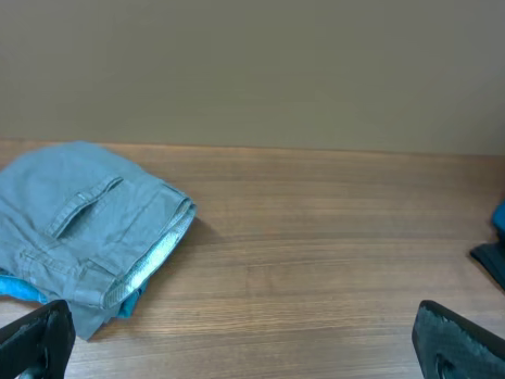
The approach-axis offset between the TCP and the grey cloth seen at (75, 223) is 336 millimeters.
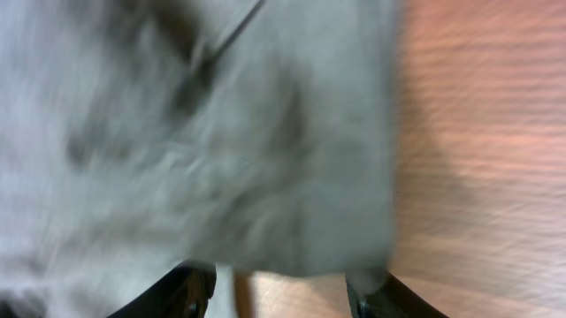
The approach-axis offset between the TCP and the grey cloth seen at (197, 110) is 33 millimeters.
